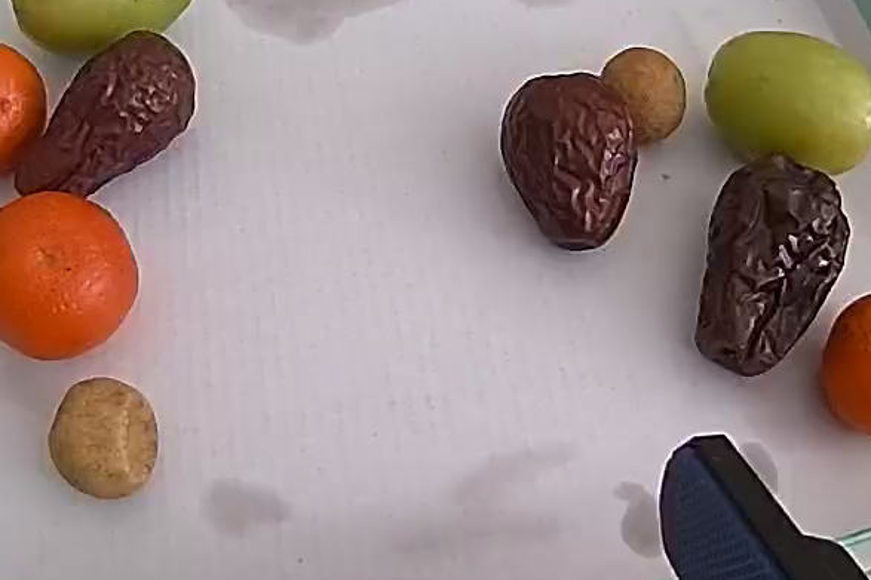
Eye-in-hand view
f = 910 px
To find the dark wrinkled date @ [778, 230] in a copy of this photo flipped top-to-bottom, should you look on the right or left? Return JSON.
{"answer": "right"}
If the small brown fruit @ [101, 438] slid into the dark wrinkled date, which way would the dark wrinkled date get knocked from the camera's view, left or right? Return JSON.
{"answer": "right"}
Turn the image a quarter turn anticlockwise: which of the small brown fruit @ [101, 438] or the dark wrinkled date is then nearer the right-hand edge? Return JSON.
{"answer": "the small brown fruit"}
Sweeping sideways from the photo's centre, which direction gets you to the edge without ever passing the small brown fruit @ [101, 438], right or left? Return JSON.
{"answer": "right"}
